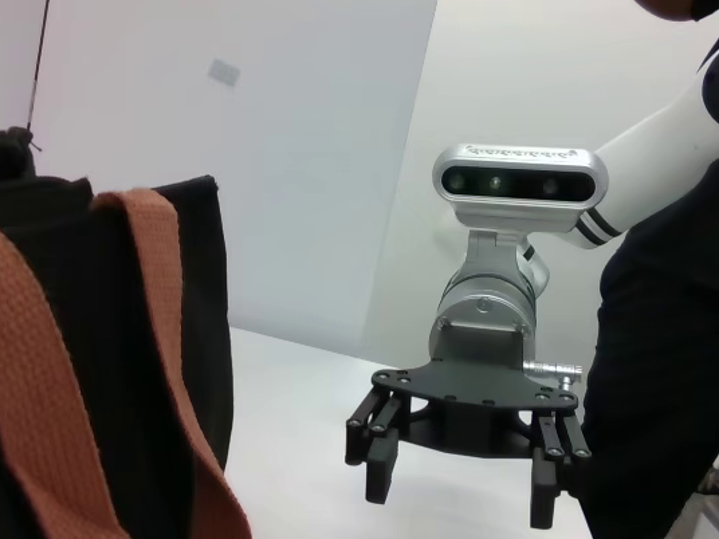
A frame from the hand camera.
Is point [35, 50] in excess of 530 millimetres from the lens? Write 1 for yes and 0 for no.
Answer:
1
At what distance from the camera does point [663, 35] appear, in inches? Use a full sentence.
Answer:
The depth of point [663, 35] is 64.5 inches.
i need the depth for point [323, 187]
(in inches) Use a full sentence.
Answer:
Relative to the camera, point [323, 187] sits at a depth of 34.9 inches.
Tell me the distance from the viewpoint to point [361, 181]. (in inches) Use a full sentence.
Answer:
The depth of point [361, 181] is 34.9 inches.
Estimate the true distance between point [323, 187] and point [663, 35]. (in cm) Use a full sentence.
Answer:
A straight line from point [323, 187] to point [663, 35] would be 105.4 centimetres long.
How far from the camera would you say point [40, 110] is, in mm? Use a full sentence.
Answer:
Looking through the camera, point [40, 110] is about 882 millimetres away.
